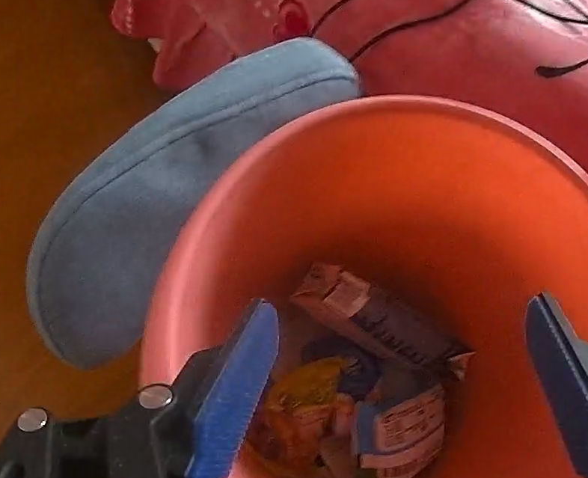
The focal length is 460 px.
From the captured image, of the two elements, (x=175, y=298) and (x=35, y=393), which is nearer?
(x=175, y=298)

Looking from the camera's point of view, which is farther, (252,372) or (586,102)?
(586,102)

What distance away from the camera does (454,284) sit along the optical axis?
285 millimetres

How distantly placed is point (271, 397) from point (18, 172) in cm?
68.8

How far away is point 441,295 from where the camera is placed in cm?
29.5

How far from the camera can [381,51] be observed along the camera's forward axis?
1.019 feet

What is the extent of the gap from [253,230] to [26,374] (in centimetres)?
61.6

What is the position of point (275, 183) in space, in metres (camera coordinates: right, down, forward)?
(-0.008, -0.022, 0.187)

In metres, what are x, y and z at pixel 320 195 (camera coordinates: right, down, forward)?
(0.013, -0.021, 0.221)

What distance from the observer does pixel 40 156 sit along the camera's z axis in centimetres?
74.6

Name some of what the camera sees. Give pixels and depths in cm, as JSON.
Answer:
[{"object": "pink bin", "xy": [408, 177], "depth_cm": 23.0}]

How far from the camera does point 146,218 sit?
213 mm

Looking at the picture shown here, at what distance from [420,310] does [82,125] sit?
72.3 centimetres

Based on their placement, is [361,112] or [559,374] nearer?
[559,374]

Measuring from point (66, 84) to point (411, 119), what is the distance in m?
0.839

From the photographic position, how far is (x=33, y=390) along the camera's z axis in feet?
1.961

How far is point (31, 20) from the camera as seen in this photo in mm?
879

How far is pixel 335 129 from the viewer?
18.8 centimetres
